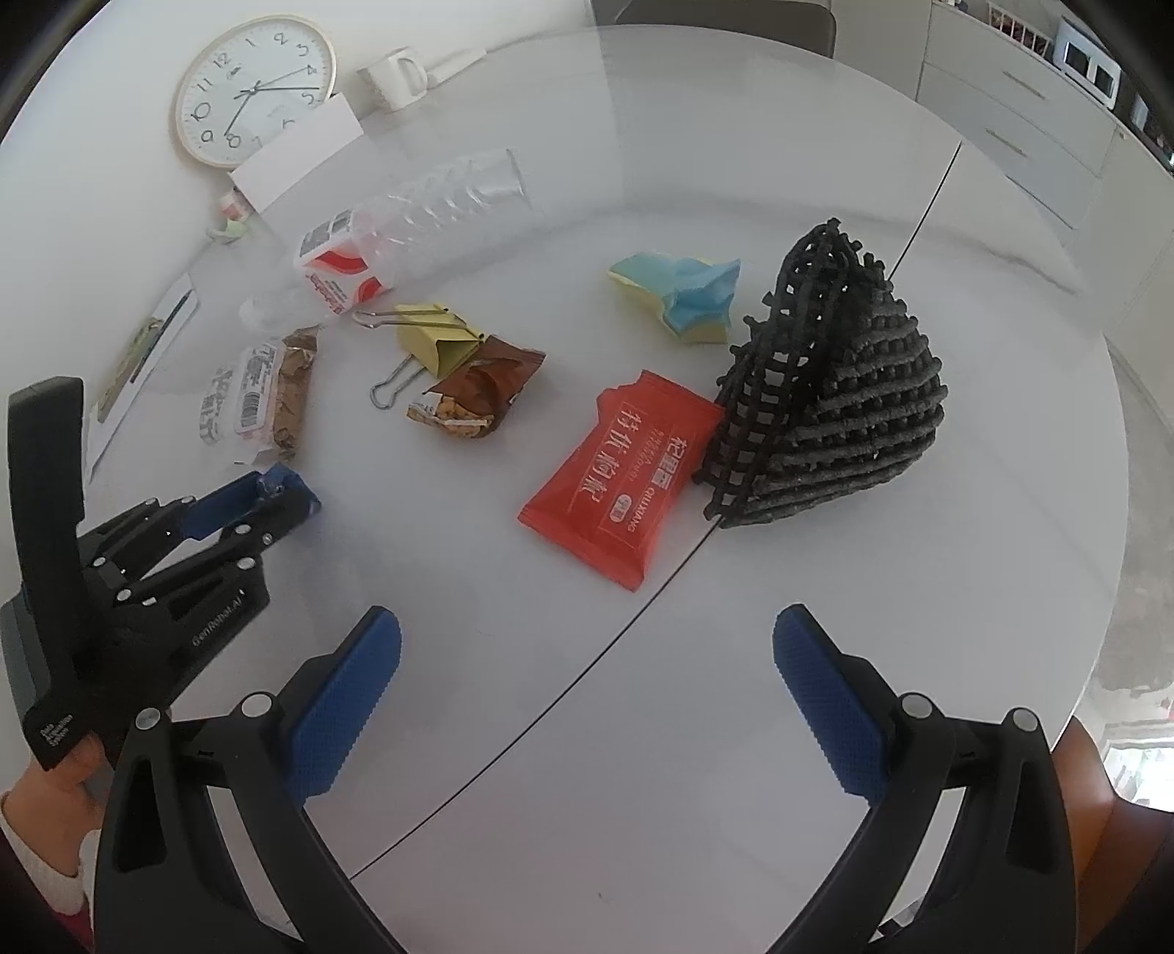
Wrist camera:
What's the minimum gripper opening that fits around the red packet?
[a] 3cm [b] 4cm
[b] 4cm

longest dimension the red packet
[a] 5cm [b] 8cm
[b] 8cm

